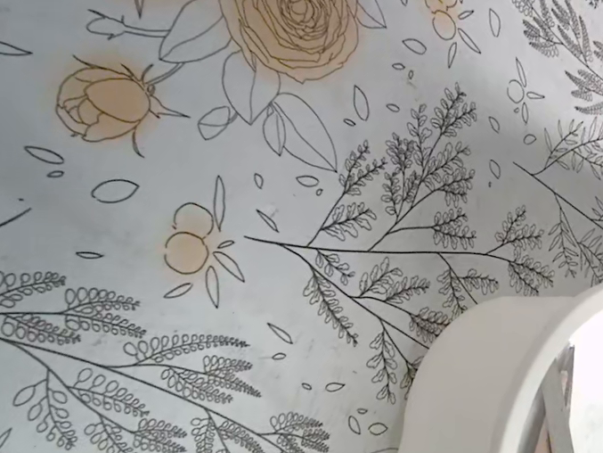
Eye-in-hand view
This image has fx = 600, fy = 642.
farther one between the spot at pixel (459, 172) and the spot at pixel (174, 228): spot at pixel (459, 172)
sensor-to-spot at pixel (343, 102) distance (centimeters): 18.9
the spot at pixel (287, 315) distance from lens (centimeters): 18.4
